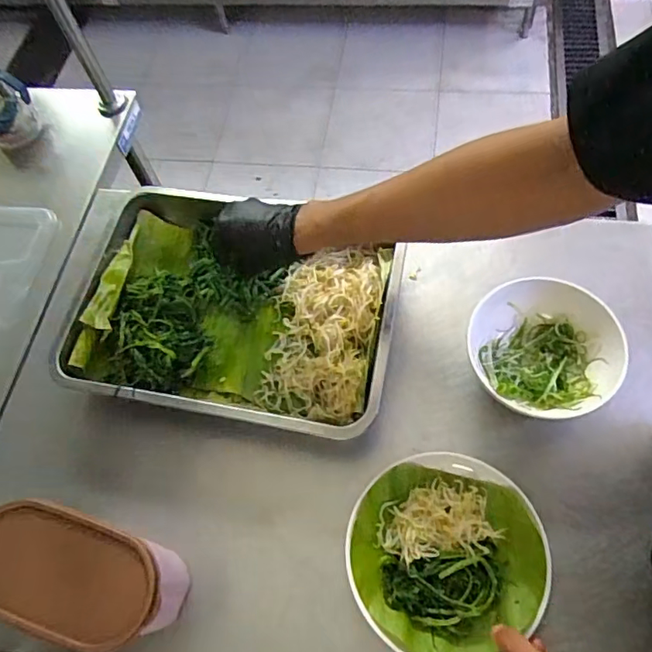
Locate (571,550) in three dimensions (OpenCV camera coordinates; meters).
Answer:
(0.250, 0.229, 0.540)

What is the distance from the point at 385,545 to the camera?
545mm

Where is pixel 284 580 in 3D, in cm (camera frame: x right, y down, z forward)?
(-4.3, 26.2, 54.6)

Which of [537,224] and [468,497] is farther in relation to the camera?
[468,497]

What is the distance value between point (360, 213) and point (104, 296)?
1.143 ft

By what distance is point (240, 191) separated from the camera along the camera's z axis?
1.927m

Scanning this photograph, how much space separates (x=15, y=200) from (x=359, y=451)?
27.41 inches

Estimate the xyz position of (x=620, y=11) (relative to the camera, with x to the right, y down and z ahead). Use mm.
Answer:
(1210, -1292, 2179)

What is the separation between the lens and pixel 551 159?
1.361 ft

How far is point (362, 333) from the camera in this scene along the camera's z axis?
638 millimetres

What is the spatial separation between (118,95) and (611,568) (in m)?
0.954

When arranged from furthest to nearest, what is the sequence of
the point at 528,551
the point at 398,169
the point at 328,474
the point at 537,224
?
1. the point at 398,169
2. the point at 328,474
3. the point at 528,551
4. the point at 537,224

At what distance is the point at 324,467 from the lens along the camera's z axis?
607mm

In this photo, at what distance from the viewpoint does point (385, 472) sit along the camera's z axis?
572 mm

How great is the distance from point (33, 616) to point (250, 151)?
1724mm

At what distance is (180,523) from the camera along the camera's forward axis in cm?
57.1

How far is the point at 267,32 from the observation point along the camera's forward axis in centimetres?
213.3

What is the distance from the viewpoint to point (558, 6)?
6.644ft

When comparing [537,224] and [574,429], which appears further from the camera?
[574,429]

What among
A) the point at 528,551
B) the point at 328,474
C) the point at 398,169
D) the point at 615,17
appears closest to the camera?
the point at 528,551

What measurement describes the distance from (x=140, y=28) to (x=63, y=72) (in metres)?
1.183

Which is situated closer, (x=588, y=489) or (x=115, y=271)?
(x=588, y=489)

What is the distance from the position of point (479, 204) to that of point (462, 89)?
1697mm
